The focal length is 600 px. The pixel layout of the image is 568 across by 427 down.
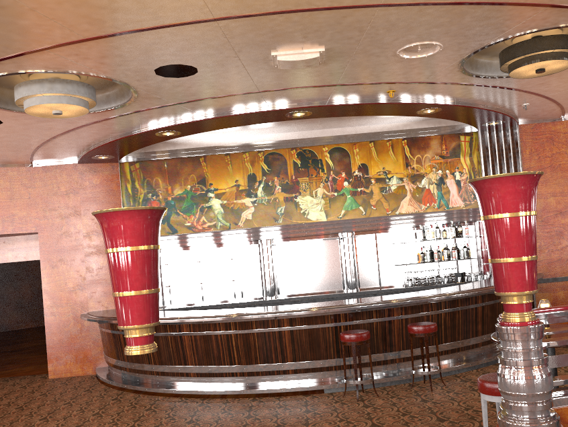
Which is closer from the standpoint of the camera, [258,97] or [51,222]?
[258,97]

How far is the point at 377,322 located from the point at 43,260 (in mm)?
5908

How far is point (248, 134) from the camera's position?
10285mm

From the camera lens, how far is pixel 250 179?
1040 centimetres

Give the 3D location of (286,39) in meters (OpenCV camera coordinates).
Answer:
(0.02, -1.53, 5.31)

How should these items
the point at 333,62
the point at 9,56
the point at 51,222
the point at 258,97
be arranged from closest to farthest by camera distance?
the point at 9,56 < the point at 333,62 < the point at 258,97 < the point at 51,222

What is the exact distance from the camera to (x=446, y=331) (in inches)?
302

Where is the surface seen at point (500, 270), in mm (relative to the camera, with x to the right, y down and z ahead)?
(1114, 293, 3022)

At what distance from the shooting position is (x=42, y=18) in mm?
4500

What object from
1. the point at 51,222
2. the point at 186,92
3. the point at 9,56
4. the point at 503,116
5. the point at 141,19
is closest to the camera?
the point at 141,19

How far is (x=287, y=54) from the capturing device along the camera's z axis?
563 centimetres

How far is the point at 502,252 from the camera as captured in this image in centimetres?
301

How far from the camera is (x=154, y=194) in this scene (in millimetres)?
10427

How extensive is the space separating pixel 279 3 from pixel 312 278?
6541 millimetres

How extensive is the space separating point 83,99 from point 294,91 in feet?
7.67

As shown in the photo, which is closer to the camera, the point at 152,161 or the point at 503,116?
the point at 503,116

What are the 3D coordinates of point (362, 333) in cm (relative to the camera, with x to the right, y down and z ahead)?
(90, 136, 670)

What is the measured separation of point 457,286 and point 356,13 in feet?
15.5

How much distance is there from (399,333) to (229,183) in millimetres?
4333

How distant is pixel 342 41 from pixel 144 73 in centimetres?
197

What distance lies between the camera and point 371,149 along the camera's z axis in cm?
1038

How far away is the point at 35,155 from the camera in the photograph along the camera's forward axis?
375 inches

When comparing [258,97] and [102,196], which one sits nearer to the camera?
[258,97]
